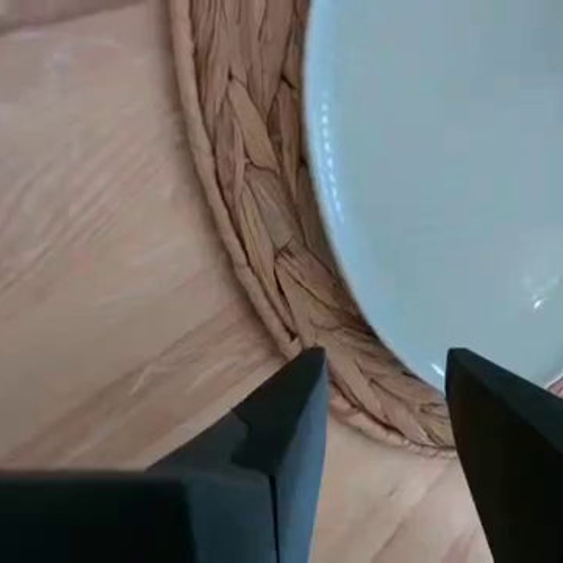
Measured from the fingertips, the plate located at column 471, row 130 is 18.7 centimeters away.
